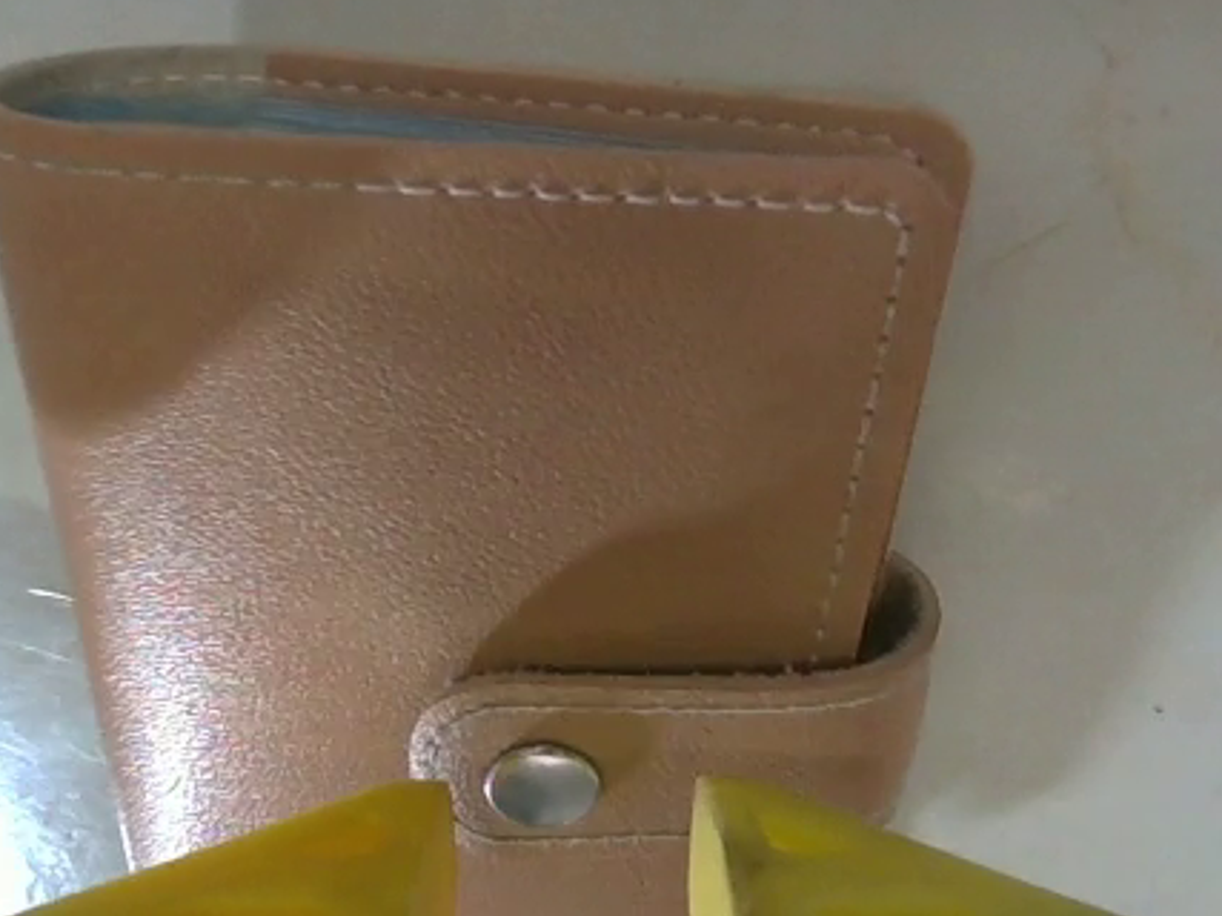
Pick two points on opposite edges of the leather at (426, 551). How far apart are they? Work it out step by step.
True size ≈ 7.5 cm
Opposite edges: (60, 524), (928, 590)
Size in the image = √((928 − 60)² + (590 − 524)²) = 871 px
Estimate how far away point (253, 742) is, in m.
0.10
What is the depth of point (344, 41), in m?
0.10
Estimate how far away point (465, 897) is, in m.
0.10
